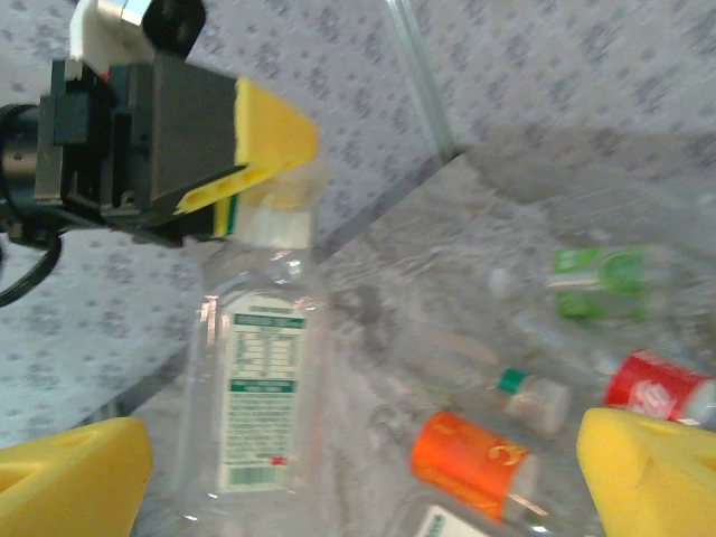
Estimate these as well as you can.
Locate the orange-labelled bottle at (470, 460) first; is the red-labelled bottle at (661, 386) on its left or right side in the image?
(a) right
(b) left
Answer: (a)
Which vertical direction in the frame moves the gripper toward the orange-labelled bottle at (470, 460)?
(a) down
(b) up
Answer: (a)
